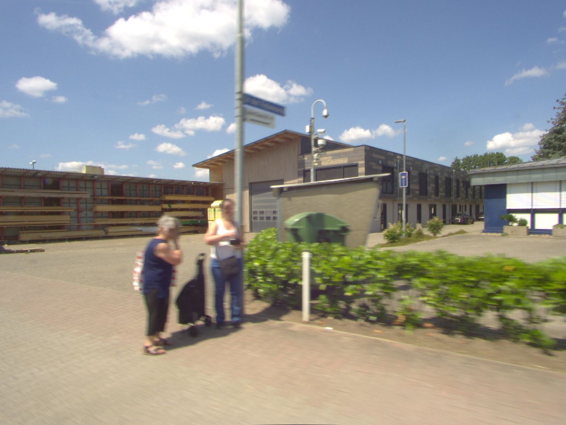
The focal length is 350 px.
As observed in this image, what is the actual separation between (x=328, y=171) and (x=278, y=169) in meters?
6.38

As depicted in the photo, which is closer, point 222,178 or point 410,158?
point 410,158

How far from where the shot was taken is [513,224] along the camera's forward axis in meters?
17.4

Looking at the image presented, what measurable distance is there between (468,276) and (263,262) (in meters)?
2.83

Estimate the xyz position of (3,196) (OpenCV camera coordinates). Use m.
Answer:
(-23.05, -1.24, 29.54)

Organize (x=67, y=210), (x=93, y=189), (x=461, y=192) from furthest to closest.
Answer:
(x=461, y=192), (x=93, y=189), (x=67, y=210)

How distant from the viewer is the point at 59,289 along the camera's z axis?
704cm

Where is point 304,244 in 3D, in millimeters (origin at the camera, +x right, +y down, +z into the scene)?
(308, 442, 4902)

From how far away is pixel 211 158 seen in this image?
40.6 meters

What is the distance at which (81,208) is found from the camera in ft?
112

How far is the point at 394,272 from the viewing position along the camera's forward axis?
415 cm

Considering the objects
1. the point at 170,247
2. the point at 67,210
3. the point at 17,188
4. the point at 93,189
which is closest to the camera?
the point at 170,247

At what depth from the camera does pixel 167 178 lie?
37505mm

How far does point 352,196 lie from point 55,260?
10.3 metres

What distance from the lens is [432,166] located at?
41.2 m

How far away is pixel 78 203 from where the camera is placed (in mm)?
33770

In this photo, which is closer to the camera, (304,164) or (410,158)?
(304,164)

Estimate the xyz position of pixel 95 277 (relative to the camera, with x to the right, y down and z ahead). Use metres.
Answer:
(-4.32, 1.45, 8.16)

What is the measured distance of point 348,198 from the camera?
23.8 ft

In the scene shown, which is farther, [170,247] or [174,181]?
[174,181]

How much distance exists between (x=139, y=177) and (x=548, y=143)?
136ft

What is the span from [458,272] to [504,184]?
1679cm

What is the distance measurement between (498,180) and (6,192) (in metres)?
35.3
